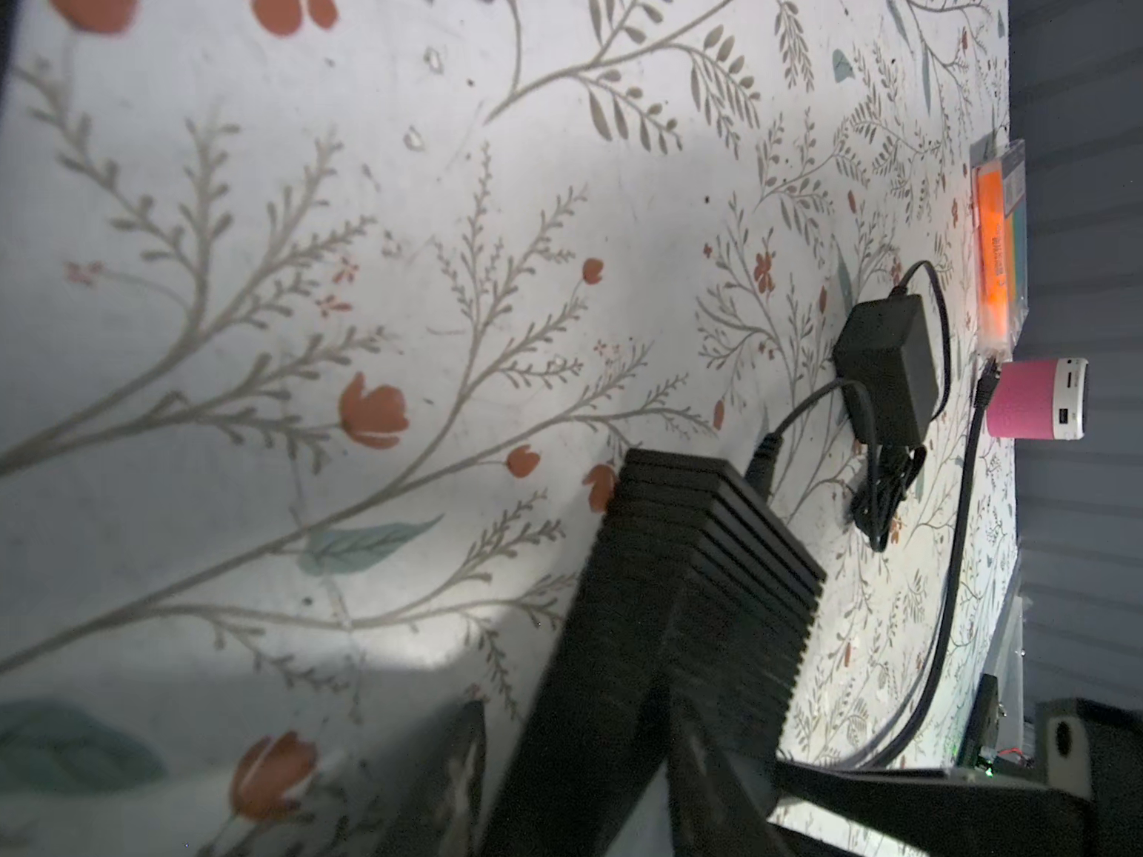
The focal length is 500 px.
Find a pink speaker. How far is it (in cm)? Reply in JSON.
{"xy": [1036, 405], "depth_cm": 39.8}
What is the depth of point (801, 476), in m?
0.192
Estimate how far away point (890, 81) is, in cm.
23.8
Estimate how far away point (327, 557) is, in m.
0.079
